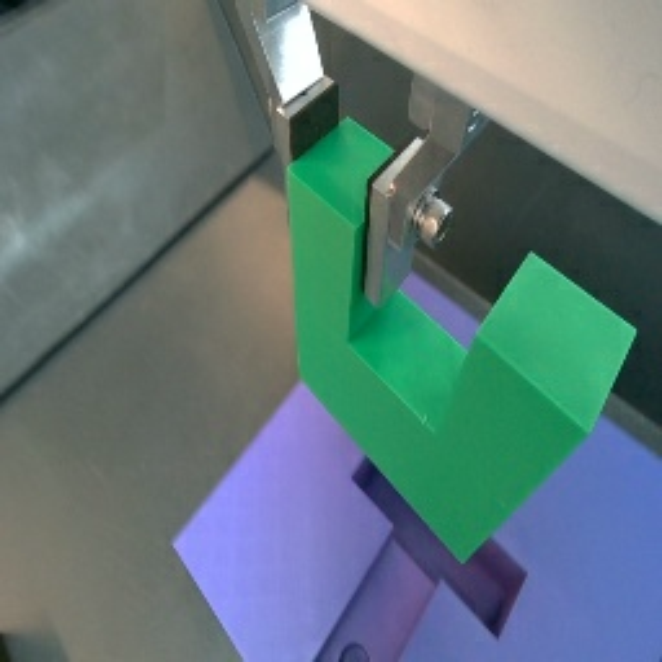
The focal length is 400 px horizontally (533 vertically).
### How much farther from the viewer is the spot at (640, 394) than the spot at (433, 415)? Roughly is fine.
7 inches

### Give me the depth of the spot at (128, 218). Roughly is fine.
17 inches

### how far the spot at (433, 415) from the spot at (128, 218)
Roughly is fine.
15 inches

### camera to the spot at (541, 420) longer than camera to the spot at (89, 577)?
no

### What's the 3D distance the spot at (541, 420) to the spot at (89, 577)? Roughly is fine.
13 inches

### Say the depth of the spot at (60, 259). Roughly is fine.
15 inches

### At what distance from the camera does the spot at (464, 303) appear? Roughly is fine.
15 inches

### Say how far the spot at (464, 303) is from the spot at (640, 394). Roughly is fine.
6 inches

